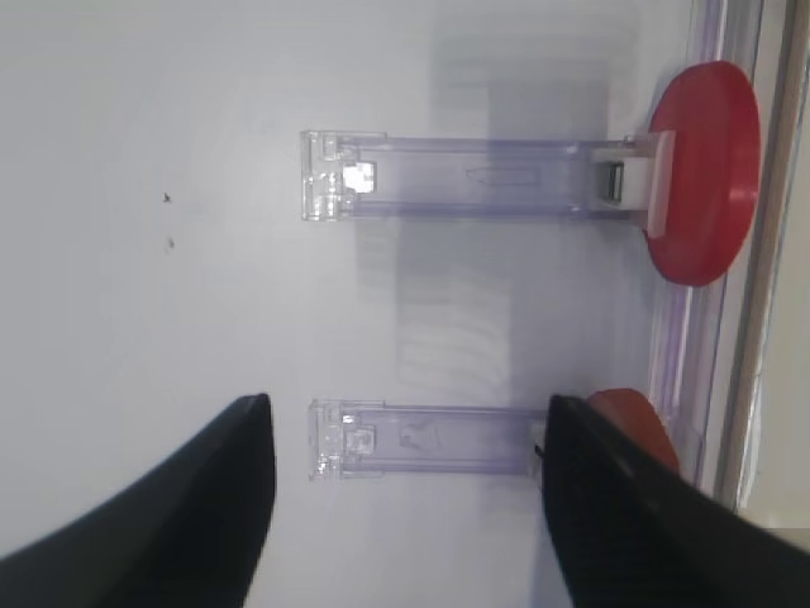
Prompt: Looking at this frame, how far are the fingertips from the red slice at pixel (x=705, y=171)?
Response: Something like 14.5 centimeters.

